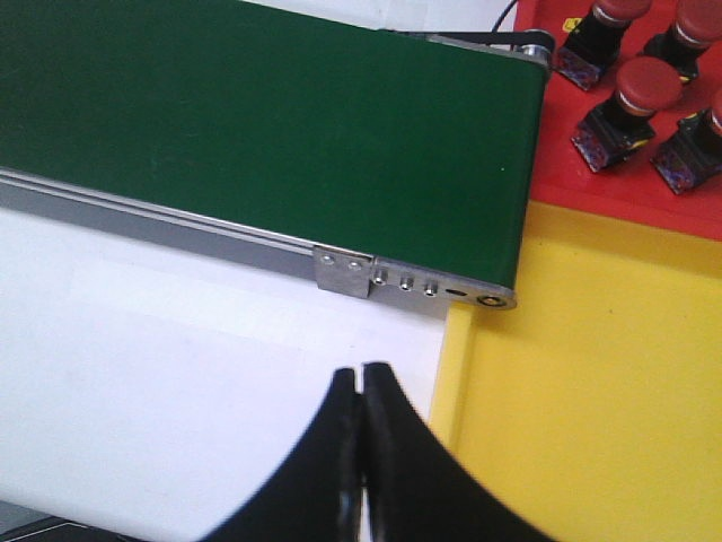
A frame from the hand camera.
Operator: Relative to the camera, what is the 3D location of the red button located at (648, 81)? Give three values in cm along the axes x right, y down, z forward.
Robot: [17.3, -10.4, 33.3]
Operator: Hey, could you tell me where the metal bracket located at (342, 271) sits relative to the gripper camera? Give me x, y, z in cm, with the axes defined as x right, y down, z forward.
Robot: [-0.9, 0.8, 31.9]
